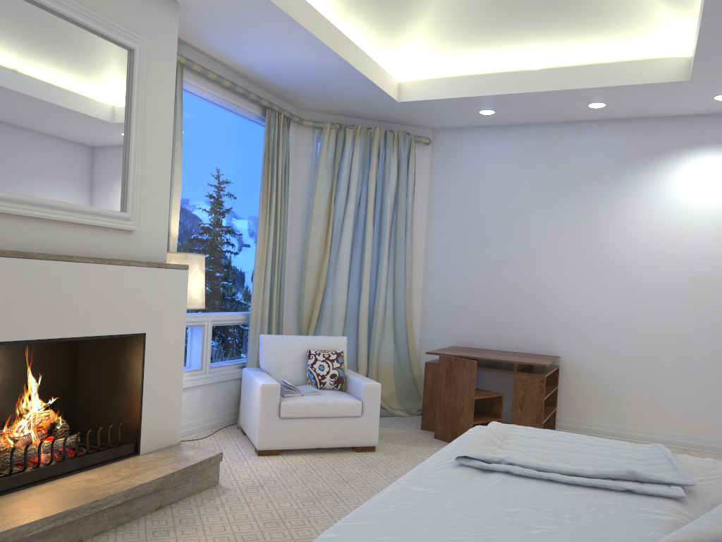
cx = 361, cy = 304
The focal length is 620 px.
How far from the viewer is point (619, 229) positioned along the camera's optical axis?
16.1 feet

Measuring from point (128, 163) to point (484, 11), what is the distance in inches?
104

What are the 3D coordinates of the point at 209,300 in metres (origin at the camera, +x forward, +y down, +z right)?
(4.40, -0.03, -1.07)

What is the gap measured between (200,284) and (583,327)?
121 inches

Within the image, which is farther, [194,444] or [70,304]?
[194,444]

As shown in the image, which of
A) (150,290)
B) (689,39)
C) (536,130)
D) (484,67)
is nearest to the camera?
(150,290)

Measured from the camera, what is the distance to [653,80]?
159 inches

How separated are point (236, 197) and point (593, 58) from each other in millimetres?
2691

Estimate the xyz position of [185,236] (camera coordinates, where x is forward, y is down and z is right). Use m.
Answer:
(4.13, -0.45, -1.16)

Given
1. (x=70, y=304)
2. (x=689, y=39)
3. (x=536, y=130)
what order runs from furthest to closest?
(x=536, y=130), (x=689, y=39), (x=70, y=304)

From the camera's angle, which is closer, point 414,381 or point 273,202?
point 273,202

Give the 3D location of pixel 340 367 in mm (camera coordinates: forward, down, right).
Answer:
(4312, 433, -144)

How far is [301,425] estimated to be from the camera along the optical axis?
3889mm

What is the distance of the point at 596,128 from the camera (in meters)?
4.98

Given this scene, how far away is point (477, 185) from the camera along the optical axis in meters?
5.38

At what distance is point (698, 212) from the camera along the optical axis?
4679mm

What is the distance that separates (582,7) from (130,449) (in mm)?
3774

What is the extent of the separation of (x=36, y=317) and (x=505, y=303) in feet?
12.3

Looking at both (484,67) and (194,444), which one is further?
(484,67)

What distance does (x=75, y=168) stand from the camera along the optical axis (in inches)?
109

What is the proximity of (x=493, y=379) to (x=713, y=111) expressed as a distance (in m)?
2.62

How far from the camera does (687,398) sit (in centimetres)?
471

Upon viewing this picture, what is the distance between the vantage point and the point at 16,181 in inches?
99.0
